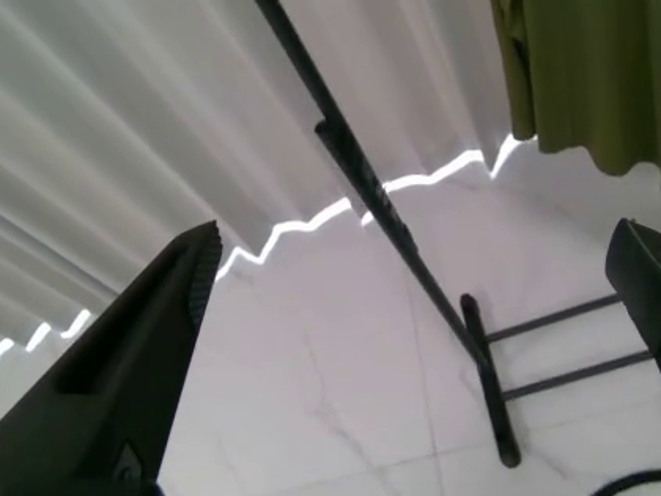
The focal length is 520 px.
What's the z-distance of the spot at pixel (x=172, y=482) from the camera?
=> 4.3 ft.
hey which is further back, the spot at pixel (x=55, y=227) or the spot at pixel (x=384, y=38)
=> The spot at pixel (x=55, y=227).
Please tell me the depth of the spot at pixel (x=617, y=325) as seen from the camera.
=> 3.4 ft.
